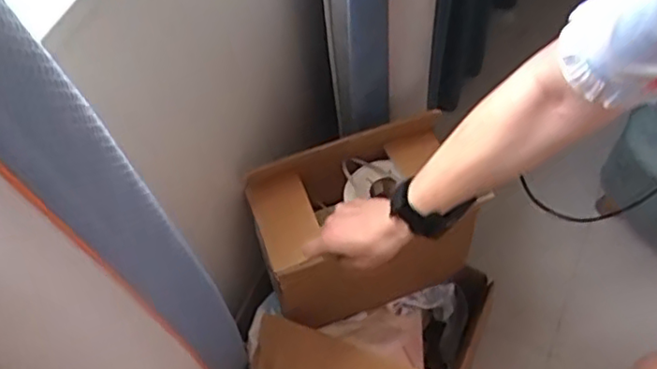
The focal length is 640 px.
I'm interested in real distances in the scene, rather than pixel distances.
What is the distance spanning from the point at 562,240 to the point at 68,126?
3.677ft

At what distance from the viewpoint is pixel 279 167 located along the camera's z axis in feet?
2.62

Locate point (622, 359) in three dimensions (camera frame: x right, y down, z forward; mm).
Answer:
(534, 317, 1162)

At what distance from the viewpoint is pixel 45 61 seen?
0.856ft

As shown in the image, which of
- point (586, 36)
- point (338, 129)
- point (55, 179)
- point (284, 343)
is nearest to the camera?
point (55, 179)

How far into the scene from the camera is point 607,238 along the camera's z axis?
1.24m

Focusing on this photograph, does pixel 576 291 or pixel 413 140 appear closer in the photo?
pixel 413 140

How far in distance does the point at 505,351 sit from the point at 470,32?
59.2 centimetres

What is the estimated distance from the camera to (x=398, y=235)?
65.4 centimetres

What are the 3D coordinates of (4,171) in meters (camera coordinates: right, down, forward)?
(-0.122, -0.005, 0.241)

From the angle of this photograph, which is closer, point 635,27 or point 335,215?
point 635,27

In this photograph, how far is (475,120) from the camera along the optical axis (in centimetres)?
56.3

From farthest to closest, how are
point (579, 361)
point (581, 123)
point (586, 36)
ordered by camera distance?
1. point (579, 361)
2. point (581, 123)
3. point (586, 36)

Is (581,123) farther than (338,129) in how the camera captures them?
No

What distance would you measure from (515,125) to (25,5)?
42.2 centimetres

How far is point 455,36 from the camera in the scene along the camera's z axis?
1.11 metres

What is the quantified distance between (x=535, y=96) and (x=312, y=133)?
0.47m

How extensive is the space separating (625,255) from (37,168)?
1201mm

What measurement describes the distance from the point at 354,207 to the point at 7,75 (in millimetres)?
491

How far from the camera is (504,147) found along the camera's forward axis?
54.6 centimetres

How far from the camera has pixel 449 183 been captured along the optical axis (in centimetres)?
58.4

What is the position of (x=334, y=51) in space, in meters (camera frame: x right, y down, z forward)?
(0.008, -0.179, 0.860)

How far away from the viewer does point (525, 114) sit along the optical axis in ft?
1.71
